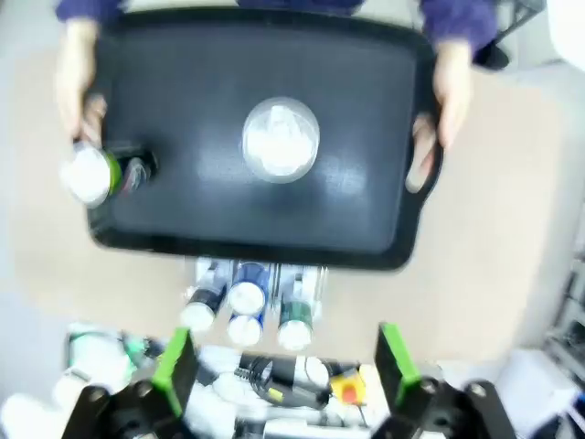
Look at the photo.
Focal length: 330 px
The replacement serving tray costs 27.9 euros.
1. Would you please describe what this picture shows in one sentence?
A person holds a black tray with a clear round item and a white-topped container on it over a light tabletop, with more white-topped containers nearby and two dark gripper fingers with green strips in the foreground.
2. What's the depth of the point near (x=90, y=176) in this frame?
About 9.7 inches.
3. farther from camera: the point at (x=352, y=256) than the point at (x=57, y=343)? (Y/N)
N.
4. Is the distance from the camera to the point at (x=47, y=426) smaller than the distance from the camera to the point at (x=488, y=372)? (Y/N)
Y.
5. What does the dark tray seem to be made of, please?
Probably black plastic.
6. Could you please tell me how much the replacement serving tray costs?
The replacement serving tray costs 27.9 euros.
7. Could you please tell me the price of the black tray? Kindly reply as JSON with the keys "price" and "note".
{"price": null, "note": "The price of the tray can't be told from the photo."}
